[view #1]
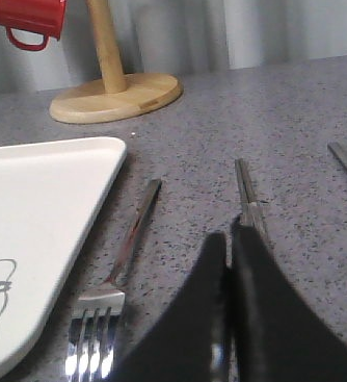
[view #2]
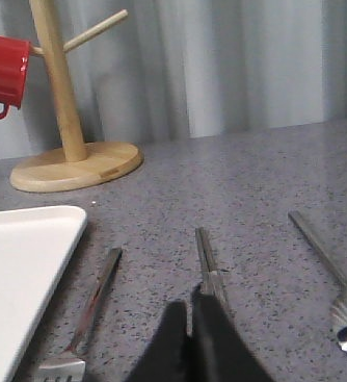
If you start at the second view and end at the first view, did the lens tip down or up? down
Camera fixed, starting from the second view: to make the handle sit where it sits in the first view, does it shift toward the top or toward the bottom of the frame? toward the top
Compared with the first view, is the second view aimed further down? no
